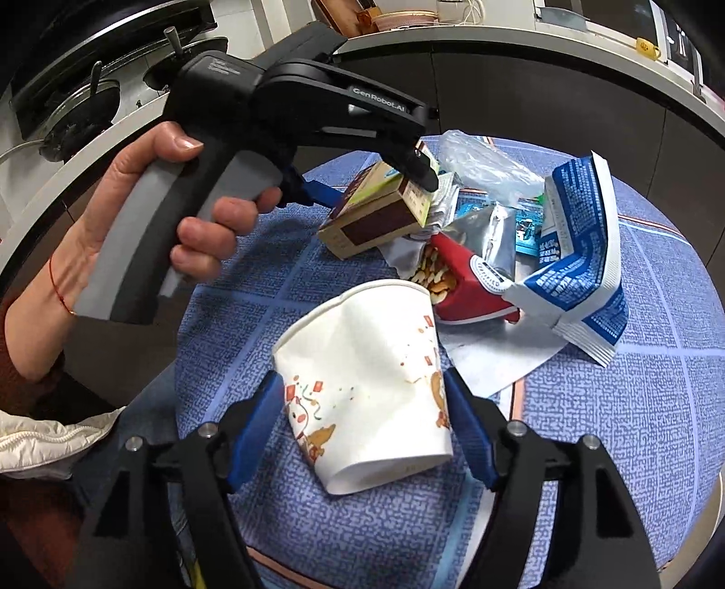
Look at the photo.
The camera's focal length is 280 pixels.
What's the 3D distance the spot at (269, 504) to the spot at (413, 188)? 20.1 cm
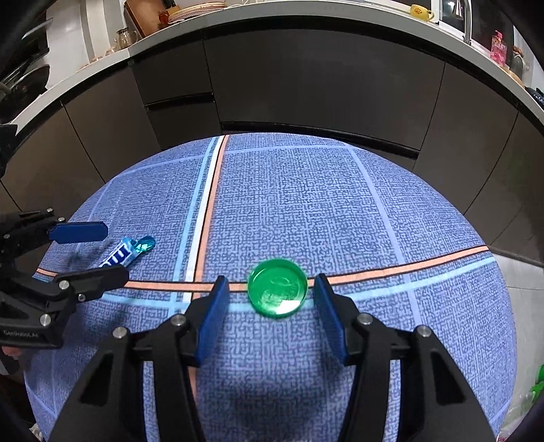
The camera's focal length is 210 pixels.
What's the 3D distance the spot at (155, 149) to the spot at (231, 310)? 92.3 cm
